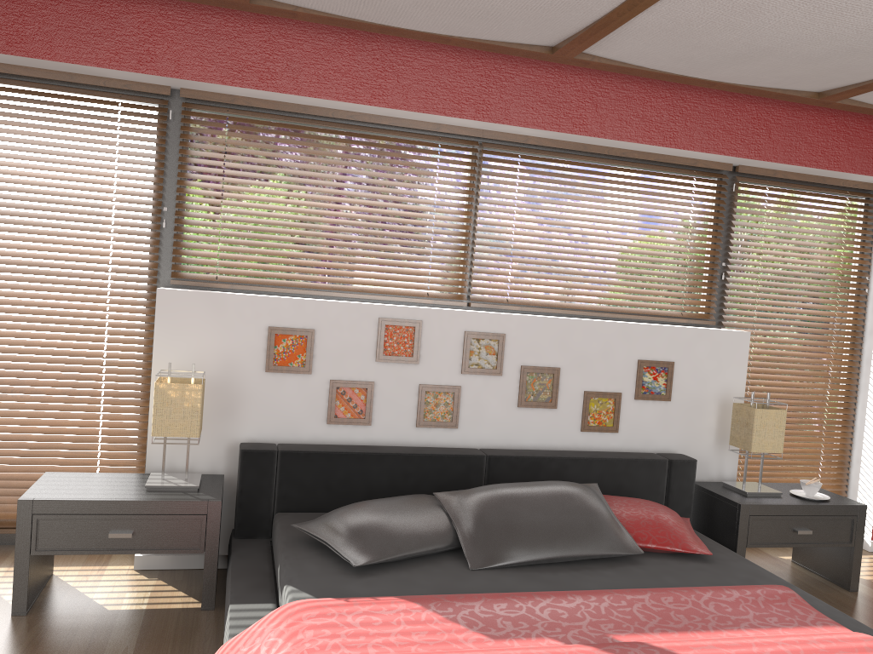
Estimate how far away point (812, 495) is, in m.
3.689
